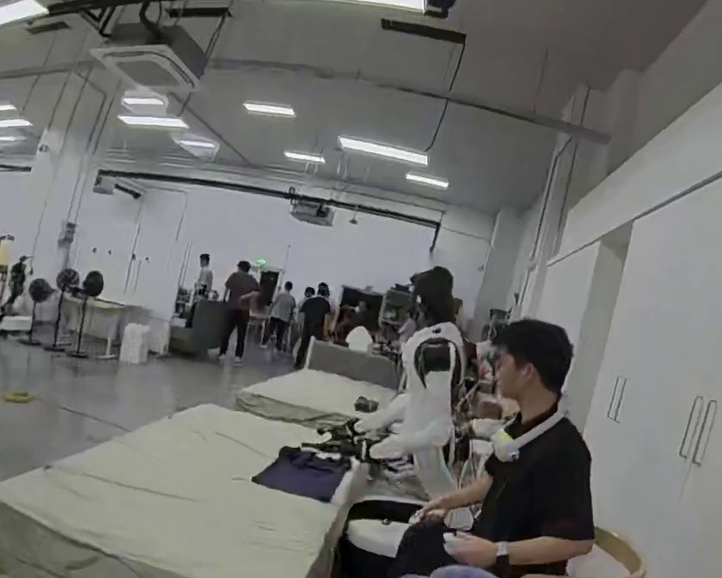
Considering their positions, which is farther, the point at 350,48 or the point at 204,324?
the point at 204,324

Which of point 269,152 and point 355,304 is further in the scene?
point 269,152

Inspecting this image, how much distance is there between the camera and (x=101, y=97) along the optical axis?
24.292 feet

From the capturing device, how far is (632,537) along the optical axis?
5.656ft

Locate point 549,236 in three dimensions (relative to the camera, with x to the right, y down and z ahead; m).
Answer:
(2.394, -0.751, 6.013)

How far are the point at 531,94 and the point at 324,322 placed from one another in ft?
14.222

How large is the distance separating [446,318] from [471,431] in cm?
56.4

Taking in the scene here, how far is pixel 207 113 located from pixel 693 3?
689.0 centimetres

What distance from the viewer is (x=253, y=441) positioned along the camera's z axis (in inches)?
98.23

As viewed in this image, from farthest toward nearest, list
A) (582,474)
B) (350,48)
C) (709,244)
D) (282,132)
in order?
1. (282,132)
2. (350,48)
3. (709,244)
4. (582,474)

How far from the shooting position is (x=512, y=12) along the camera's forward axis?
5.199 m

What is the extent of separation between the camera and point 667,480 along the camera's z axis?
1.607 metres

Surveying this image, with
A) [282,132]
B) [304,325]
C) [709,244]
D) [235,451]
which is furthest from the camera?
[282,132]

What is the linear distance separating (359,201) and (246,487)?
6.274m

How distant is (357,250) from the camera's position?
24.314 ft

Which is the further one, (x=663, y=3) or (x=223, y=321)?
(x=223, y=321)

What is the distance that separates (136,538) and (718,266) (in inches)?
94.37

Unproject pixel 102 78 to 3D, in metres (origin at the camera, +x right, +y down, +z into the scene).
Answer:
(-4.365, -3.616, 7.181)

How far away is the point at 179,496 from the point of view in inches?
64.10

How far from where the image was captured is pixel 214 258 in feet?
24.430

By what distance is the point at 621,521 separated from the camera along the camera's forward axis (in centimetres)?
188.9

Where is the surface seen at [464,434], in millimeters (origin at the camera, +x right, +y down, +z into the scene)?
(481, 683, 2185)

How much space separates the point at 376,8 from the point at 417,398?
574.4cm
